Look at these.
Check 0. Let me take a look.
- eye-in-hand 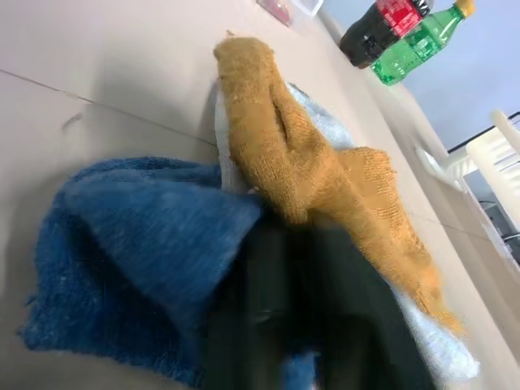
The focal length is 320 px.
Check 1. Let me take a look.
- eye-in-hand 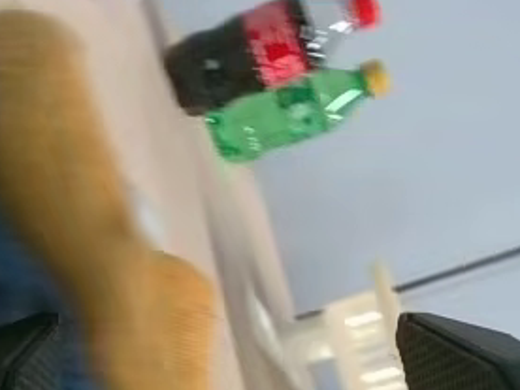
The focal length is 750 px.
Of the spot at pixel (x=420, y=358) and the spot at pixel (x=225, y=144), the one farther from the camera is the spot at pixel (x=225, y=144).
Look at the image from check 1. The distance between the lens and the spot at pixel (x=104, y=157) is 13.0 centimeters.
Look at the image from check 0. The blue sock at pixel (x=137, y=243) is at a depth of 6.3 centimeters.
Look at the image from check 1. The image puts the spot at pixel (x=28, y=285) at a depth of 10.7 centimeters.
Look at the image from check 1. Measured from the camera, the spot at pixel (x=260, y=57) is 55.4 centimeters away.
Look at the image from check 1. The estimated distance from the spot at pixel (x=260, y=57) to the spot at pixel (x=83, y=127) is 44.0 centimeters.
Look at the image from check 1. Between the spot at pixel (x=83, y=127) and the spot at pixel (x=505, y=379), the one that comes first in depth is the spot at pixel (x=505, y=379).
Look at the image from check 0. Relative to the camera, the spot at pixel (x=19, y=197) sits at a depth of 8.4 centimeters.
